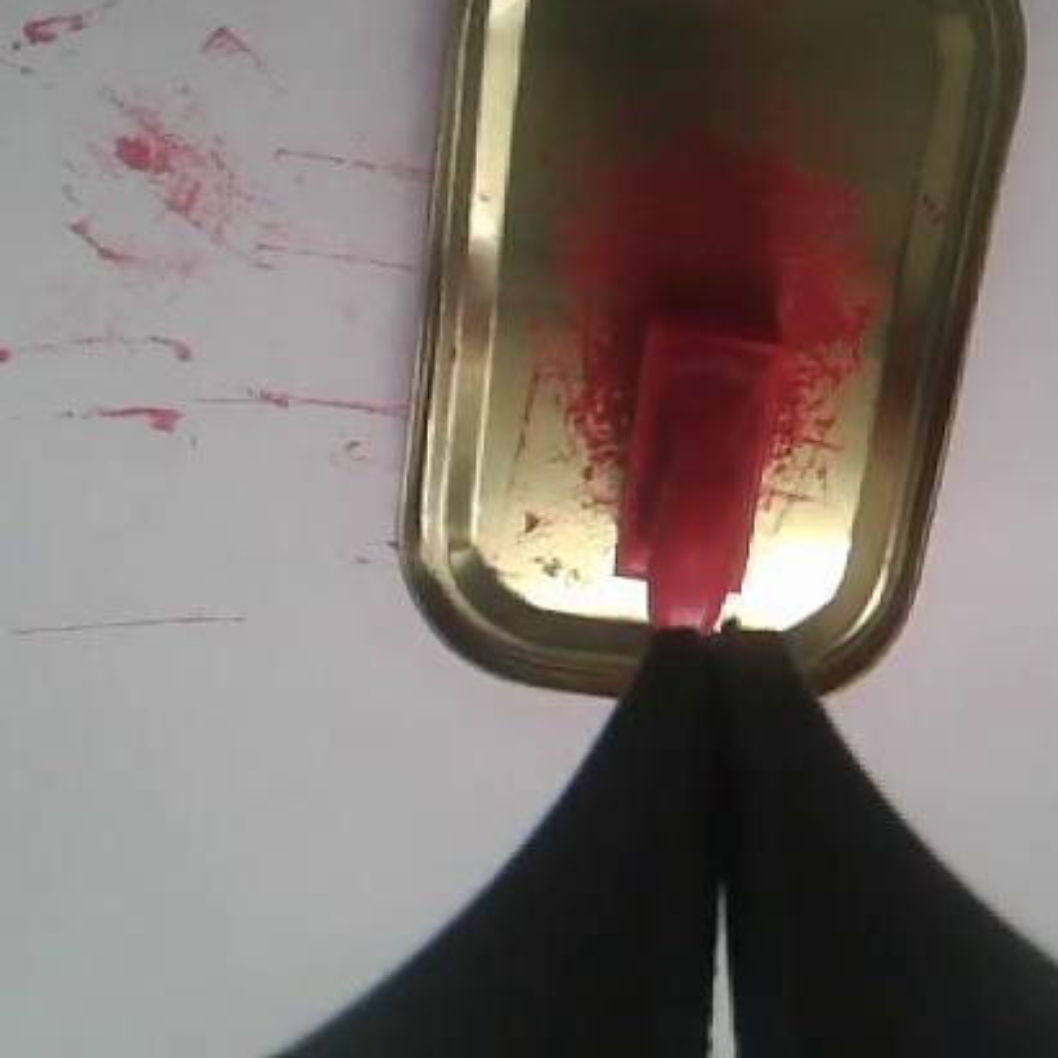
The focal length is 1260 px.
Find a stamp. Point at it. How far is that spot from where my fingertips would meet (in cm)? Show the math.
Where the fingertips would meet: at (714, 720), depth: about 12.0 cm
Stamp: at (701, 467), depth: about 19.2 cm
Ahead = object depth - fingertip depth = 19.2 - 12.0 = 7.2 cm
Right of the fingertips: about -0.1 cm
Down from the fingertips: about -1.9 cm
Distance = sqrt(ahead^2 + right^2 + down^2) = sqrt(7.2^2 + (-0.1)^2 + (-1.9)^2) = 7.4 cm
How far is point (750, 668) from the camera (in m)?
0.105
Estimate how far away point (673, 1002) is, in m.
0.063
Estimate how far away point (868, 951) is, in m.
0.068
